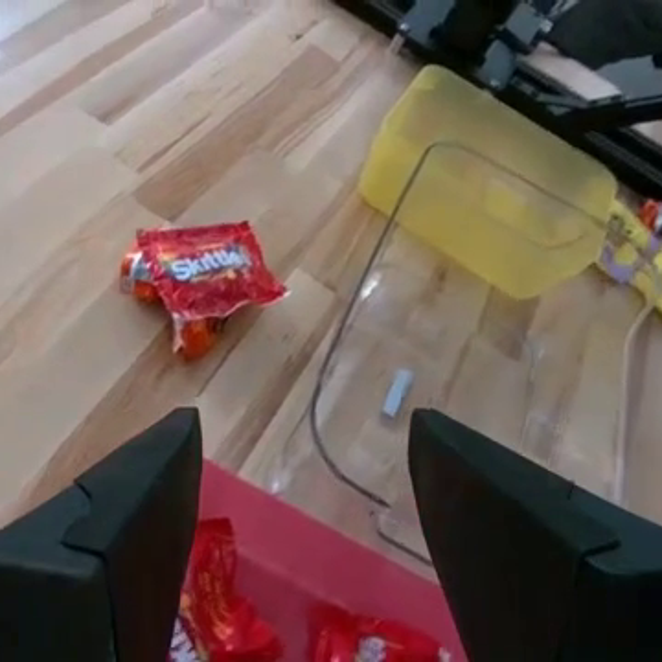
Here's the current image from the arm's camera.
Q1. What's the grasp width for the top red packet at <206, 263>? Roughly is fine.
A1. 8 cm.

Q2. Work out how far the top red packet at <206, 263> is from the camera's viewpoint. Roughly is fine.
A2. 37 cm.

